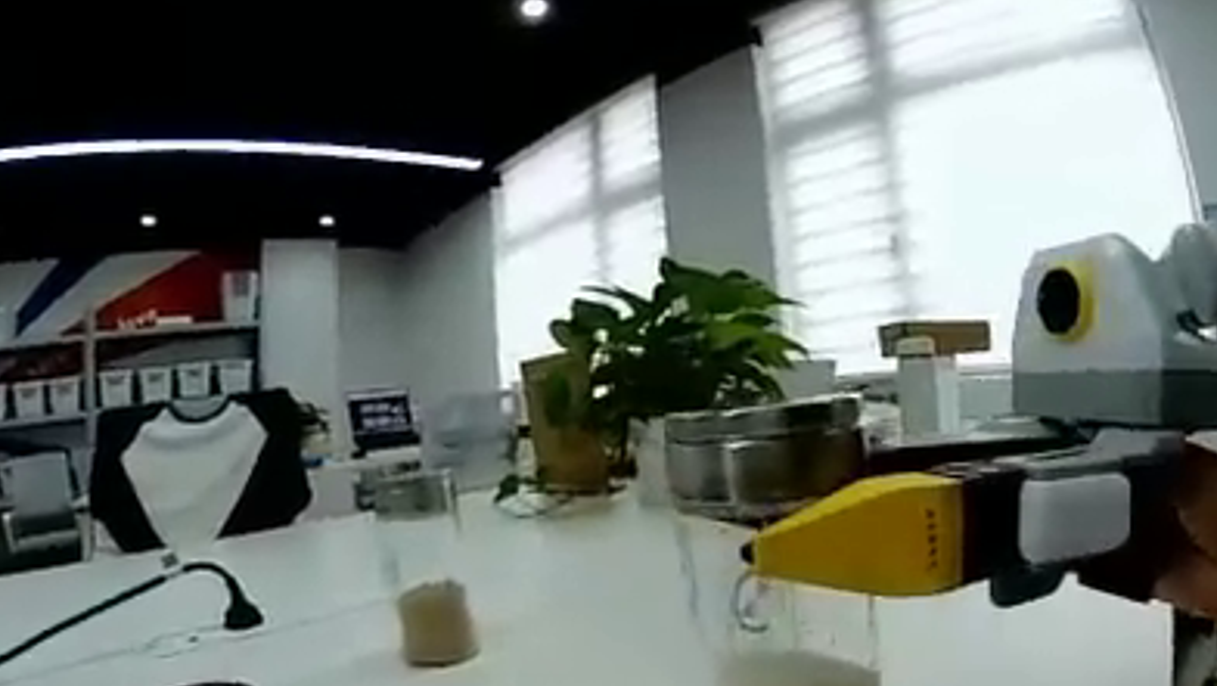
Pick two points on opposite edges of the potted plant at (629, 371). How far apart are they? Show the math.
Physical size ≈ 37.7 cm
Endpoints: (547, 415), (775, 296)
Apparent size = √((775 - 547)² + (415 - 296)²) = 257 px
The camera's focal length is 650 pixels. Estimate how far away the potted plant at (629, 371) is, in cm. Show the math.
Depth = focal length · physical size / apparent size = 650 · 37.7 / 257 = 95.4 cm
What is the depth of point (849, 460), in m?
0.16
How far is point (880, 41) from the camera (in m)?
2.28
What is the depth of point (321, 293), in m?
4.59
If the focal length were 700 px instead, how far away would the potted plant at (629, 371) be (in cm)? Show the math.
Depth = focal length · physical size / apparent size = 700 · 37.7 / 257 = 102.7 cm
